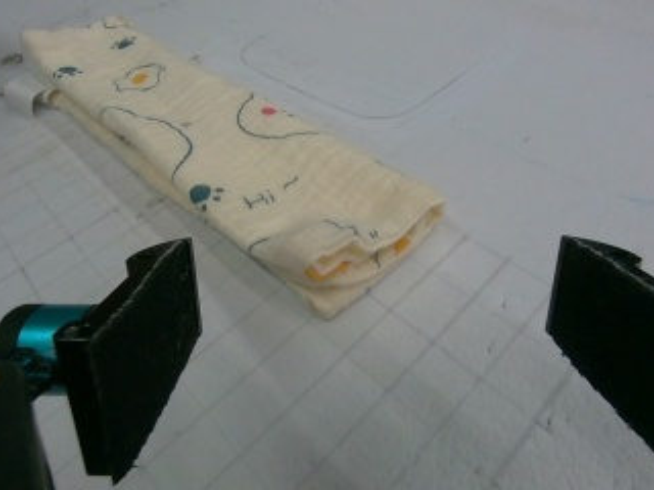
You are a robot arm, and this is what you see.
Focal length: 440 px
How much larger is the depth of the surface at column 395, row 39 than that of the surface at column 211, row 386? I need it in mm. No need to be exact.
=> About 145 mm.
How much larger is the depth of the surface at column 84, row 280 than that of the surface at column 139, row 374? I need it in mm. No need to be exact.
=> About 113 mm.
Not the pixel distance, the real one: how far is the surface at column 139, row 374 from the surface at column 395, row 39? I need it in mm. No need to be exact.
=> About 286 mm.
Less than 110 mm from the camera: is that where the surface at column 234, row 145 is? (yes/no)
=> No.
